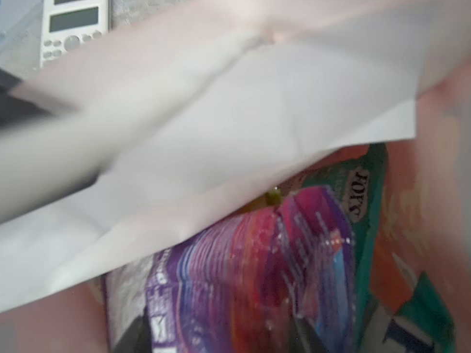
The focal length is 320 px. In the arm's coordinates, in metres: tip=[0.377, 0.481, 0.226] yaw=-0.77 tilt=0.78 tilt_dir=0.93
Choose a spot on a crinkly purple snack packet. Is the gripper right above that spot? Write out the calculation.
Crinkly purple snack packet: at (233, 260)
Going straight down, the gripper lands at: (222, 323)
Offset right in the picture ≈ 0.004 m
Offset up in the picture ≈ 0.019 m
Picture right, in the arm's axes = (cos(yaw), sin(yaw)) = (cos(-0.77), sin(-0.77)) = (0.718, -0.696)
Picture up, in the arm's axes = (-sin(yaw), cos(yaw)) = (0.696, 0.718)
Move = offset right × picture right + offset up × picture up = 0.004 × (0.718, -0.696) + 0.019 × (0.696, 0.718) = (0.016, 0.011) m
Goal = tip + move = (0.377, 0.481) + (0.016, 0.011) = (0.393, 0.492) m
Length of the move = √(0.016² + 0.011²) = 0.019 m
Lined up (within 0.02 m)? 0.019 < 0.02, so yes
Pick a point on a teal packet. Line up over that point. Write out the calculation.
Teal packet: at (403, 350)
Going straight down, the gripper lands at: (222, 323)
Offset right in the picture ≈ 0.072 m
Offset up in the picture ≈ -0.015 m
Picture right, in the arm's axes = (cos(yaw), sin(yaw)) = (cos(-0.77), sin(-0.77)) = (0.718, -0.696)
Picture up, in the arm's axes = (-sin(yaw), cos(yaw)) = (0.696, 0.718)
Move = offset right × picture right + offset up × picture up = 0.072 × (0.718, -0.696) + (-0.015) × (0.696, 0.718) = (0.041, -0.061) m
Goal = tip + move = (0.377, 0.481) + (0.041, -0.061) = (0.418, 0.420) m
Length of the move = √(0.041² + (-0.061)²) = 0.073 m
Lined up before moving (within 0.02 m)? 0.073 ≥ 0.02, so no
